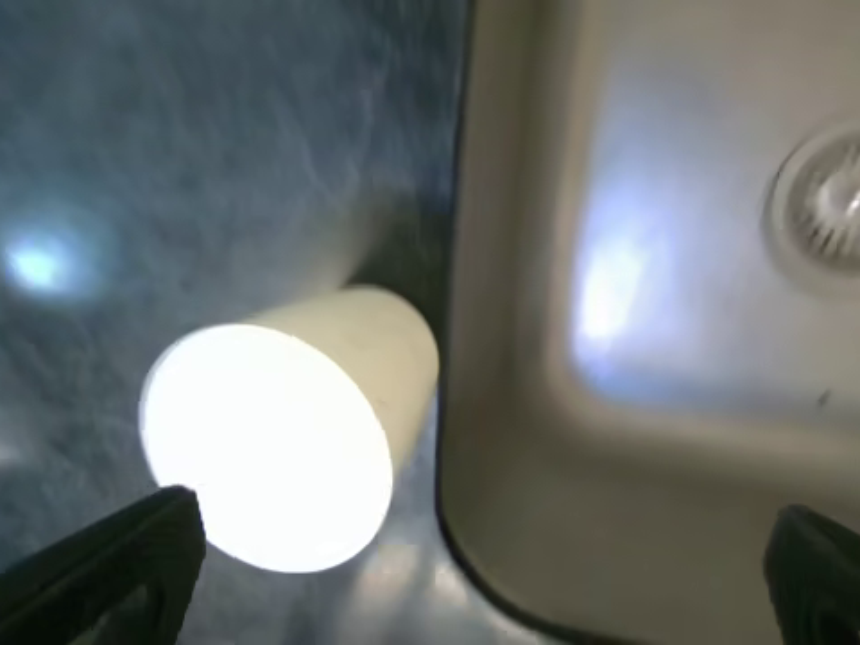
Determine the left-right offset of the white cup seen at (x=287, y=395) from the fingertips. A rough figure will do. left 5 centimetres
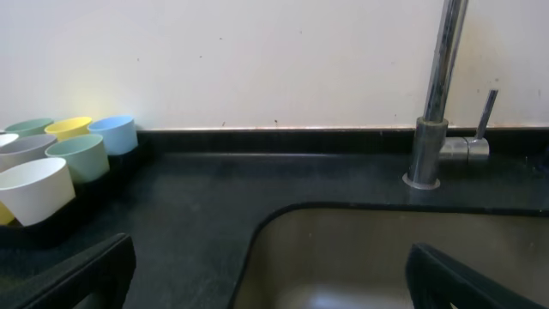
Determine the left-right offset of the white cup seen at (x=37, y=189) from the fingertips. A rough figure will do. left 28 centimetres
